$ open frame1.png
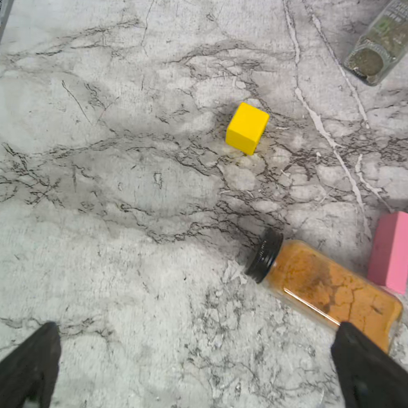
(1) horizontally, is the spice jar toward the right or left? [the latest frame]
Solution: right
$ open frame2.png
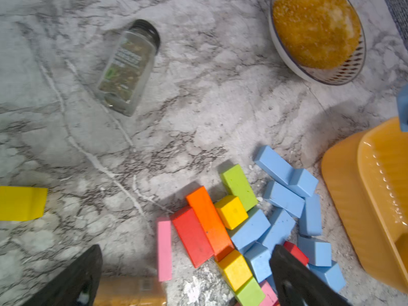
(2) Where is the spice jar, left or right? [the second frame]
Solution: left
